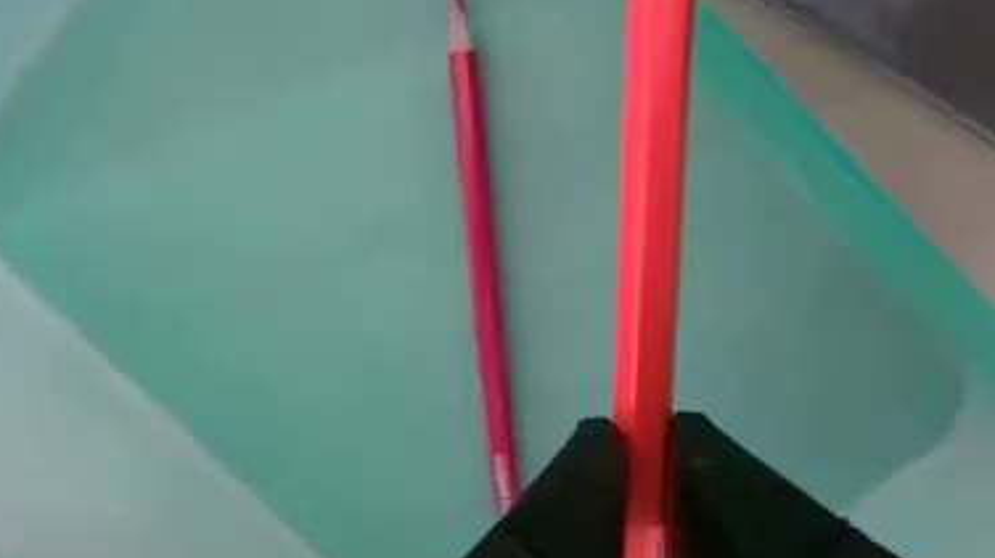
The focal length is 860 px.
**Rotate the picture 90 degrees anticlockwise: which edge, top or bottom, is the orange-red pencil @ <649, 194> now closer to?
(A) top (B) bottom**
A

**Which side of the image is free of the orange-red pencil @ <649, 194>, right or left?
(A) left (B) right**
A

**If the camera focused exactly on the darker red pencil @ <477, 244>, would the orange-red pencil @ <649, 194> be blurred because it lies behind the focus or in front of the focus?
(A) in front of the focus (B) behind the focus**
A

